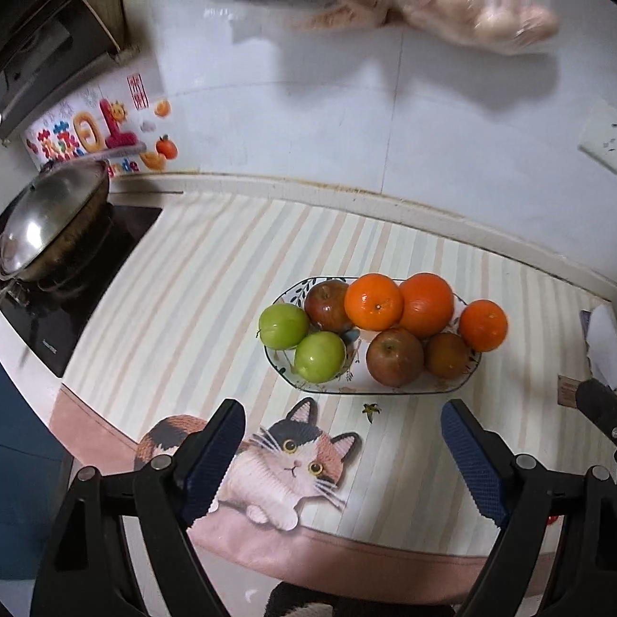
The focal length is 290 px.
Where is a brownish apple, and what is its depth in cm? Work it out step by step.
Pixel: (396, 352)
Opposite edges: (374, 378), (416, 337)
Size in pixels = √((416 − 374)² + (378 − 337)²) = 59 px
Physical size ≈ 6.3 cm
Depth = focal length × physical size / size in pixels = 290 × 6.3 / 59 = 31.0 cm
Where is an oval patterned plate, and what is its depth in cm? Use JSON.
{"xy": [353, 378], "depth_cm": 33.8}
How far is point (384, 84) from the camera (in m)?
0.278
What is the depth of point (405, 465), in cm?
29.9
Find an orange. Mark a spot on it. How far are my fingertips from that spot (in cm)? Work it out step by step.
Where the fingertips would meet: pixel (340, 398), depth ≈ 13.1 cm
Orange: pixel (372, 298), depth ≈ 29.3 cm
Forward = object depth − fingertip depth = 29.3 − 13.1 = 16.2 cm
Right of the fingertips ≈ 3.1 cm
Down from the fingertips ≈ -5.8 cm
Distance = √(forward² + right² + down²) = √(16.2² + 3.1² + (-5.8)²) = 17.5 cm
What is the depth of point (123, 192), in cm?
54.0
